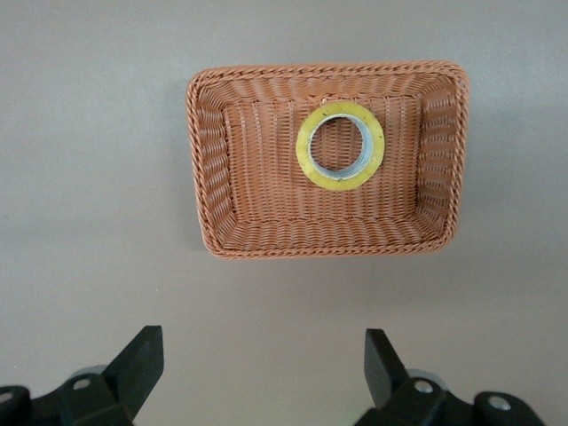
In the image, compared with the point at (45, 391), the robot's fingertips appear higher.
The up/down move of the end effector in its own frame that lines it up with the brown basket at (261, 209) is 1.7 in up.
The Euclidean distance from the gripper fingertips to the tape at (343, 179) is 12.6 in.
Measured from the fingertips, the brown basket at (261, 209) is 14.3 in away.
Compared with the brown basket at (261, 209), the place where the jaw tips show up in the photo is lower.
